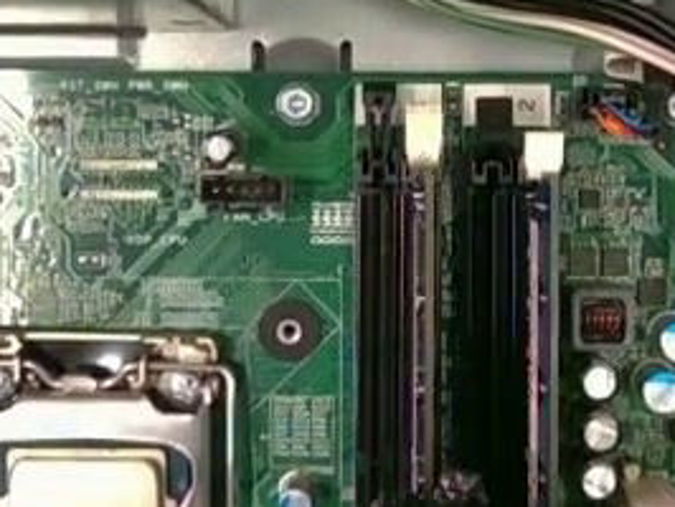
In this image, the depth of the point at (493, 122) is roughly 184 mm.
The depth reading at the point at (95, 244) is 194 mm.
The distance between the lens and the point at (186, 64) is 195 mm.
